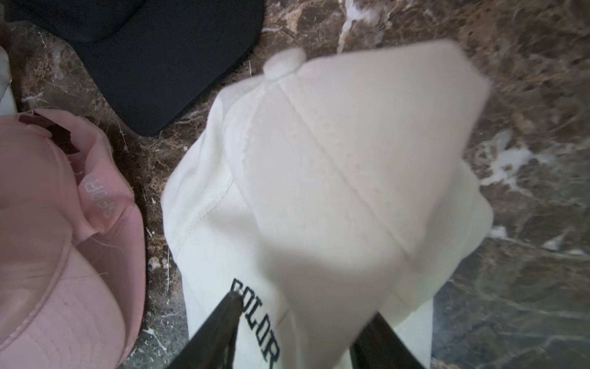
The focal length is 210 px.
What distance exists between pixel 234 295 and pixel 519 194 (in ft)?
0.490

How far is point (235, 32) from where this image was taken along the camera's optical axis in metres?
0.143

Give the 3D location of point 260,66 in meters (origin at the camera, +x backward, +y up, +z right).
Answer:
(-0.153, 0.081, -0.025)

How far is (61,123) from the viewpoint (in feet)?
0.665

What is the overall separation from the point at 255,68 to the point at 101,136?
5.85 inches

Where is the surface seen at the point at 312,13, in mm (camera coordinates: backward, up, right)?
(-140, 108, 13)

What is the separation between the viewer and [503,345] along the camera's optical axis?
110 millimetres

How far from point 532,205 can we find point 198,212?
7.39 inches

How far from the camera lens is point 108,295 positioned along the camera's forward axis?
16.0 centimetres

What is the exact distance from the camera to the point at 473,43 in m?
0.112

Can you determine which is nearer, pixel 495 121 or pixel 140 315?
pixel 495 121

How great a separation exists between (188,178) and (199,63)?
0.076m

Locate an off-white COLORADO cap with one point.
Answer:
(319, 160)

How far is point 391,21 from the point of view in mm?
125

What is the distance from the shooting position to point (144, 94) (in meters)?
0.163

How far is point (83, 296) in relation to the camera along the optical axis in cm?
14.8

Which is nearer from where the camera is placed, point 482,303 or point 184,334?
point 482,303

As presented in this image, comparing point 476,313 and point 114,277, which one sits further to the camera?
point 114,277
